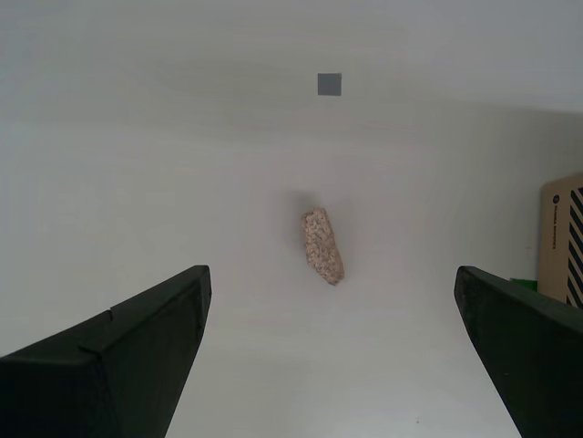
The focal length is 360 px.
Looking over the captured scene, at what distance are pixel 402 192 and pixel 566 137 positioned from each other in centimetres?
16.6

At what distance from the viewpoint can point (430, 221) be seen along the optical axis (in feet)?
1.078

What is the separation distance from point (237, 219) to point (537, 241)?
27.8cm

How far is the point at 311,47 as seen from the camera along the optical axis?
342 millimetres

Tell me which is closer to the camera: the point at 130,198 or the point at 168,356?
the point at 168,356

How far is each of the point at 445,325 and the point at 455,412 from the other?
3.00 inches

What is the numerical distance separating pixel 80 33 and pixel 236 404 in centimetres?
38.1

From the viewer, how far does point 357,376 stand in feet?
1.043

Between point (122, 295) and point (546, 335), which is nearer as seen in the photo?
point (546, 335)

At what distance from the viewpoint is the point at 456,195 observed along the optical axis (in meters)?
0.330

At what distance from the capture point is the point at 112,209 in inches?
13.02

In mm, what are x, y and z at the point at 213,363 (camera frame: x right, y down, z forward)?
(-76, 126, 320)

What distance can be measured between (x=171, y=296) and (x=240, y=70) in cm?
30.7

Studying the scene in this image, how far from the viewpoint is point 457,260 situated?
325mm

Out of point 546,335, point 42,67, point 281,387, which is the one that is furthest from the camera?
point 42,67

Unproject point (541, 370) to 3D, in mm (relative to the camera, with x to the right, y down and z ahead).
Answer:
(50, 30, 73)

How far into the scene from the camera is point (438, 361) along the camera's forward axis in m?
0.318

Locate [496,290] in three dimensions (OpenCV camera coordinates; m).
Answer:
(0.048, 0.016, 0.086)

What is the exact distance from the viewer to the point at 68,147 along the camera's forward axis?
336 millimetres

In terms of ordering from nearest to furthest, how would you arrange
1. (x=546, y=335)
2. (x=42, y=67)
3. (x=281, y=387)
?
1. (x=546, y=335)
2. (x=281, y=387)
3. (x=42, y=67)

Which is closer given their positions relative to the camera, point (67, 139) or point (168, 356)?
point (168, 356)

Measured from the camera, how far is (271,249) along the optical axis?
32.7 cm

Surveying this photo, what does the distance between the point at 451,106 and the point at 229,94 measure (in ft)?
0.692
